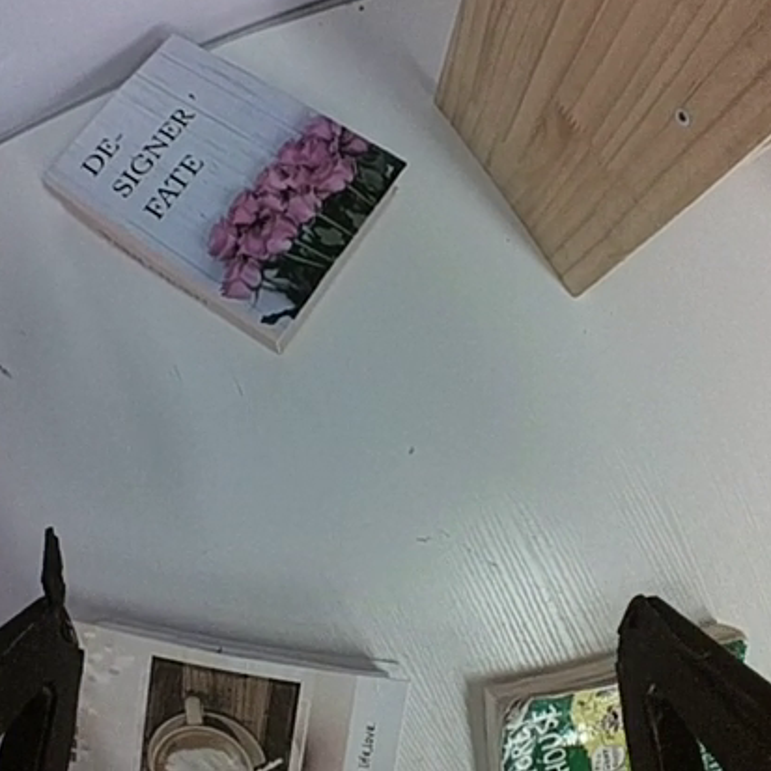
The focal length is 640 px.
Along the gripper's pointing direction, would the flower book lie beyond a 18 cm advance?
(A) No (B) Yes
B

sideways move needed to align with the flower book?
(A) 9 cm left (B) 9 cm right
A

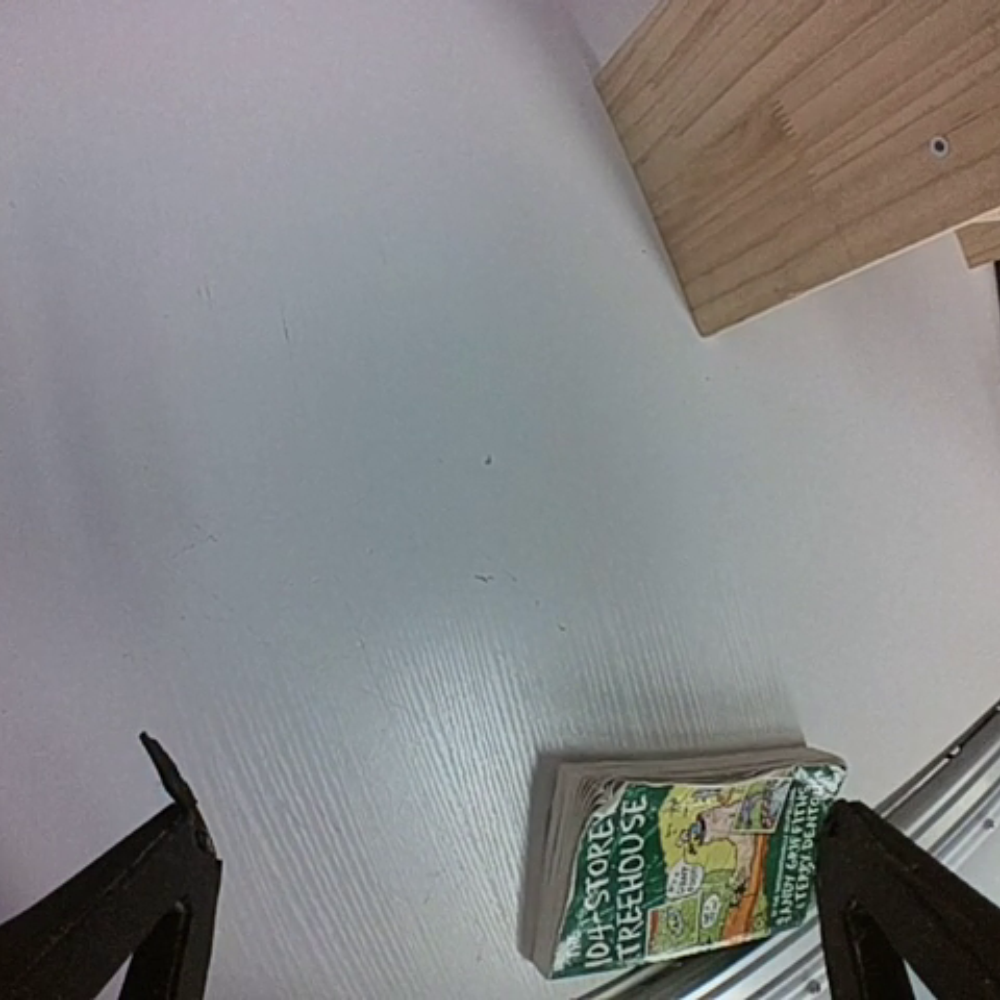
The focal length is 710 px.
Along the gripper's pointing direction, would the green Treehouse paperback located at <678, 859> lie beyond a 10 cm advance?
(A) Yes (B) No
A

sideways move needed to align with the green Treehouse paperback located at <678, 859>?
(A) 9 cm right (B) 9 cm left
A

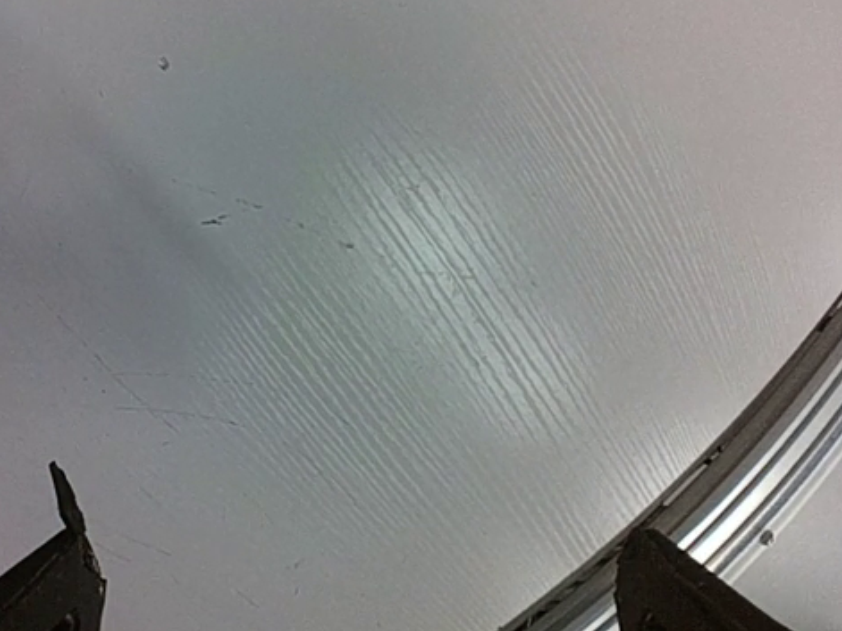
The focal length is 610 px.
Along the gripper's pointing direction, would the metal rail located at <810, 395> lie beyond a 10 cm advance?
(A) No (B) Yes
B

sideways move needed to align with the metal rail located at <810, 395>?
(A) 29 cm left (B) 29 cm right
B

